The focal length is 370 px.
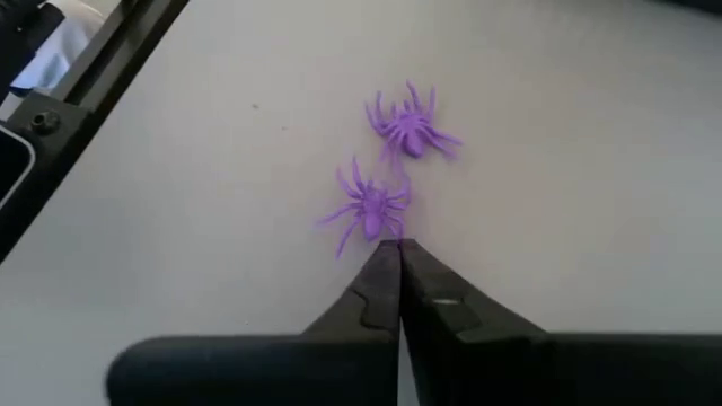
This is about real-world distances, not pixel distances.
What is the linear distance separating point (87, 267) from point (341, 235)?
0.069 metres

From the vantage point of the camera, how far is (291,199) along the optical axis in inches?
4.12

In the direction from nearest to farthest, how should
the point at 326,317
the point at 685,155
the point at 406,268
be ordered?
the point at 326,317 → the point at 406,268 → the point at 685,155

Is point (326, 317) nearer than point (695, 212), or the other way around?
point (326, 317)

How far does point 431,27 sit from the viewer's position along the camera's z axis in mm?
122

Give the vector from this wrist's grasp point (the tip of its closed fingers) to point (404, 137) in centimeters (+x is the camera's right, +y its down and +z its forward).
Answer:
(0.3, -3.7, 0.1)

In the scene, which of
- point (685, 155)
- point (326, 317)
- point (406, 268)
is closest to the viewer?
point (326, 317)

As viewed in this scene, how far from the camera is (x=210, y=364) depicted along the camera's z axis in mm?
34

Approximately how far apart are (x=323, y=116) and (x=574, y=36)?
89 millimetres

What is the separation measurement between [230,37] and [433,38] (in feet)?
0.221

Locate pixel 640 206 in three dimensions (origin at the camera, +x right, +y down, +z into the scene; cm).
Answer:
(8.0, 0.2, 10.4)

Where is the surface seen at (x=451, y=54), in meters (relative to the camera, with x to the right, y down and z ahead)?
(0.030, -0.047, 0.119)

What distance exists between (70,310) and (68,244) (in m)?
0.018

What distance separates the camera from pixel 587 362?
0.112 feet

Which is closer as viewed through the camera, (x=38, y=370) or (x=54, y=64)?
(x=38, y=370)

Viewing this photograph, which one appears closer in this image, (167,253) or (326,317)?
(326,317)

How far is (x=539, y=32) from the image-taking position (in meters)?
0.122

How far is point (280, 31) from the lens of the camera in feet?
0.399

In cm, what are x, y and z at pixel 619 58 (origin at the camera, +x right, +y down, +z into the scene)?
(8.5, -4.7, 11.9)

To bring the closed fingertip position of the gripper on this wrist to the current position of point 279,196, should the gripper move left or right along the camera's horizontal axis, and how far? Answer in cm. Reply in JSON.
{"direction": "left", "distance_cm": 3.4}

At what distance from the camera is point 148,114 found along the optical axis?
0.368 ft

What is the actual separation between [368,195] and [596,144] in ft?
0.233

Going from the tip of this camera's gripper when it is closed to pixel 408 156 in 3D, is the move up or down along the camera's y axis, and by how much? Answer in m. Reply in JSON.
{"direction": "up", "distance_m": 0.031}

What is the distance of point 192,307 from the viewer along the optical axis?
9.6 cm

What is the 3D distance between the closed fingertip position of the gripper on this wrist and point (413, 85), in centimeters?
5.6

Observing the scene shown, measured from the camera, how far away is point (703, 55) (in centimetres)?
11.9
